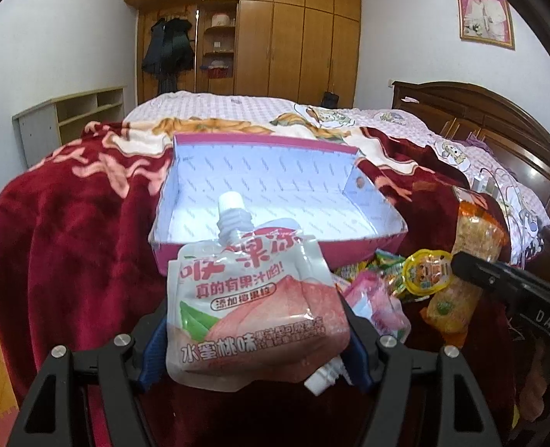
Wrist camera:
Can you tell how far the wooden wardrobe at (x=283, y=36) is from the camera? Answer in a sentence.
=> The estimated depth of the wooden wardrobe at (x=283, y=36) from the camera is 2240 millimeters.
How far does the round yellow-lidded jelly cup at (x=428, y=272) lie from the point of view of this shot? Answer in a sentence.
=> The round yellow-lidded jelly cup at (x=428, y=272) appears at a camera distance of 153 millimeters.
I'm trying to tell which is farther from the camera, the point at (x=262, y=234) or the peach jelly drink pouch at (x=256, y=307). Answer in a sentence.
=> For the point at (x=262, y=234) versus the peach jelly drink pouch at (x=256, y=307), the deeper object is the point at (x=262, y=234).
i need the depth for the open pink cardboard box at (x=263, y=195)
Answer in a sentence.
=> From where the picture was taken, the open pink cardboard box at (x=263, y=195) is about 354 millimeters away.
What's the camera's distance to the dark red floral blanket at (x=70, y=218)? Answer in a sentence.
=> In camera coordinates, the dark red floral blanket at (x=70, y=218) has a depth of 202 millimeters.
Please report the distance between the lens and the point at (x=203, y=41). Answer in a sentence.
=> In this image, the depth of the point at (x=203, y=41) is roughly 2431 millimeters.
Depth to the point at (x=145, y=94), please. Answer in a sentence.
=> The picture puts the point at (x=145, y=94) at a depth of 2708 millimeters.
What's the distance from my viewpoint to the point at (x=377, y=121)? Answer in a sentence.
=> From the viewpoint of this photo, the point at (x=377, y=121) is 1128 millimeters away.
